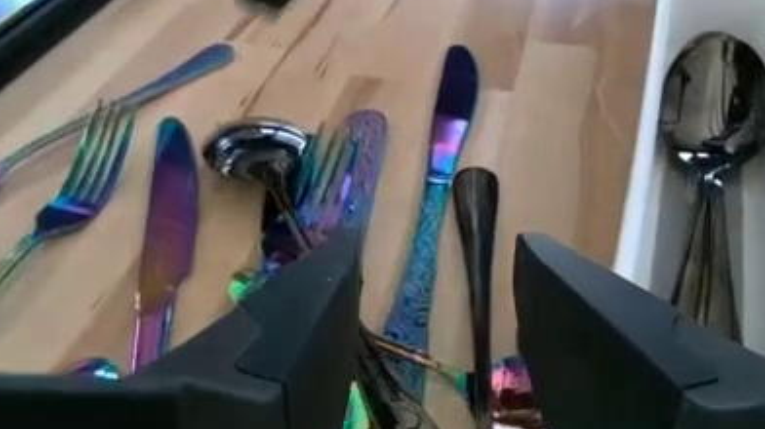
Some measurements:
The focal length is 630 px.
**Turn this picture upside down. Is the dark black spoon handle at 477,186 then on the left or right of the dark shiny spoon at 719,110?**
Right.

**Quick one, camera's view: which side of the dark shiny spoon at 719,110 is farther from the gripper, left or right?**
Right.

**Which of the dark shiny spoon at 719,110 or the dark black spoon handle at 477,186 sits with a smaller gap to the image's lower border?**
The dark black spoon handle.

